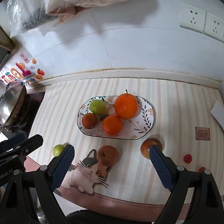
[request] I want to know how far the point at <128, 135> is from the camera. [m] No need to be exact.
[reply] I'd say 0.33 m.
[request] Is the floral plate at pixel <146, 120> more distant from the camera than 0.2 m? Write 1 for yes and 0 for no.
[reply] 1
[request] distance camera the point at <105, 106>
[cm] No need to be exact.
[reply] The point at <105, 106> sits about 37 cm away.
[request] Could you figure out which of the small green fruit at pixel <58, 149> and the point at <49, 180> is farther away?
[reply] I think the small green fruit at pixel <58, 149>.
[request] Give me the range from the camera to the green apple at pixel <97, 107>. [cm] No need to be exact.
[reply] The camera is 36 cm from the green apple at pixel <97, 107>.
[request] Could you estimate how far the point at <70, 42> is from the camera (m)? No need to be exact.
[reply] Close to 0.33 m.
